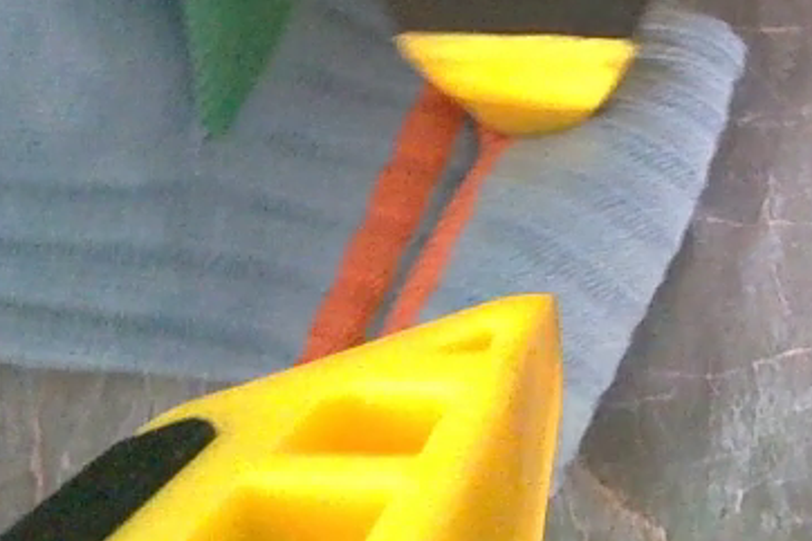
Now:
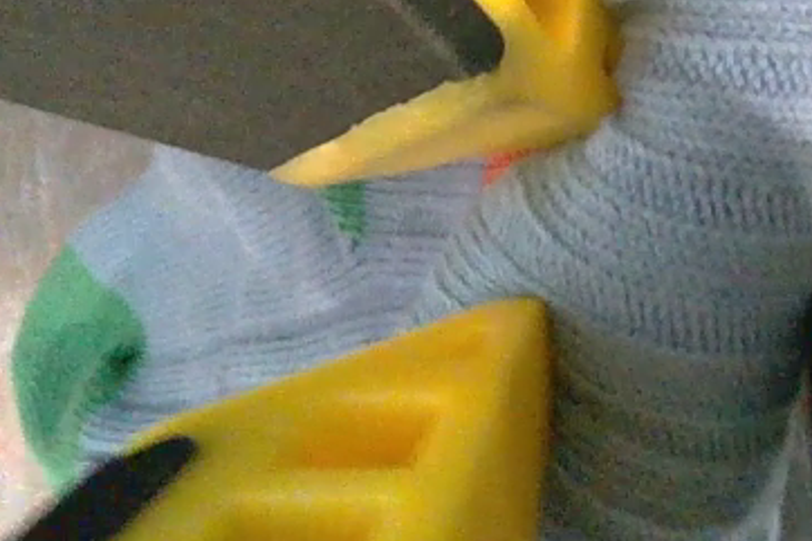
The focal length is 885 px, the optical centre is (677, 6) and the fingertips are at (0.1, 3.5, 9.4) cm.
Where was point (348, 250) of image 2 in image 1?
[199, 142]
